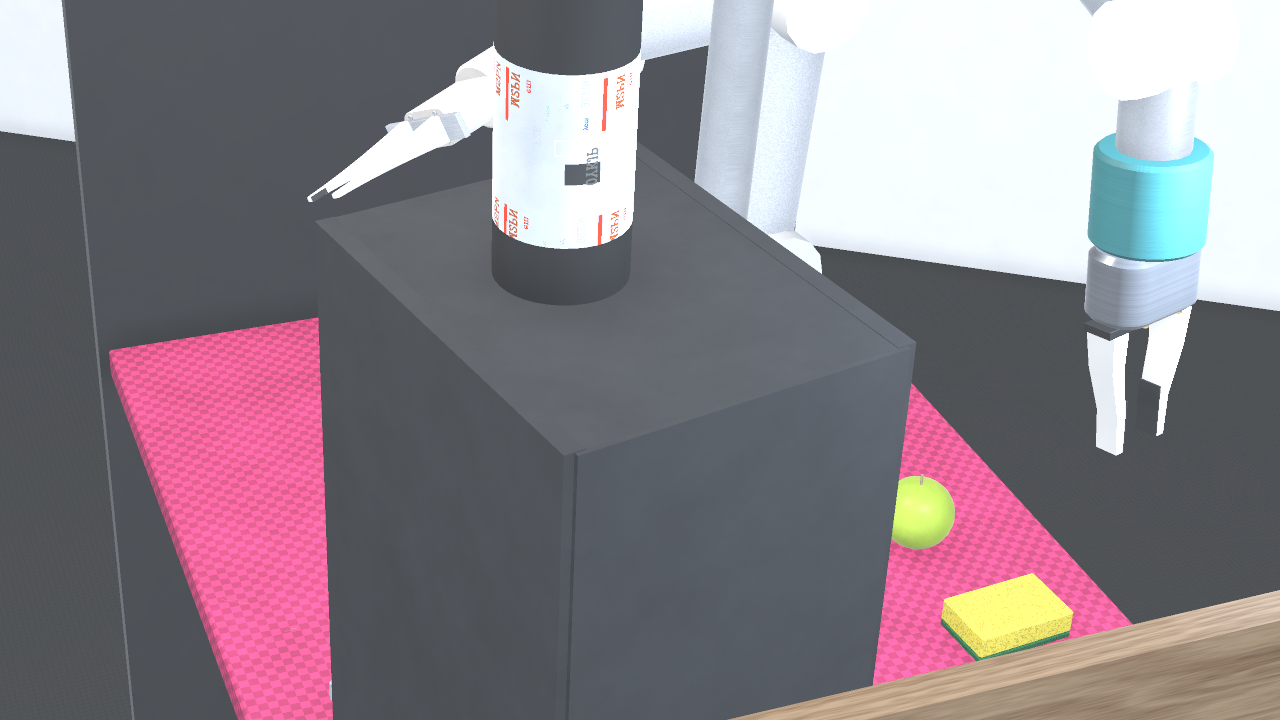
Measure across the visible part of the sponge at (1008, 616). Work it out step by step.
Physical size ≈ 10.2 cm
Opposite edges: (950, 634), (1062, 601)
Apparent size = sqrt((1062 - 950)^2 + (634 - 601)^2) = 117 px
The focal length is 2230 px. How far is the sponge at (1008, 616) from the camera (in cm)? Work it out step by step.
Distance = focal length * physical size / apparent size = 2230 * 10.2 / 117 = 194.4 cm
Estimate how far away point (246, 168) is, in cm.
219.0
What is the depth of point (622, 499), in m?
1.274
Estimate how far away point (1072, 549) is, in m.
3.625
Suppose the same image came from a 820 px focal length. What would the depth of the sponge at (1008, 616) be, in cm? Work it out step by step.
Distance = focal length * physical size / apparent size = 820 * 10.2 / 117 = 71.5 cm
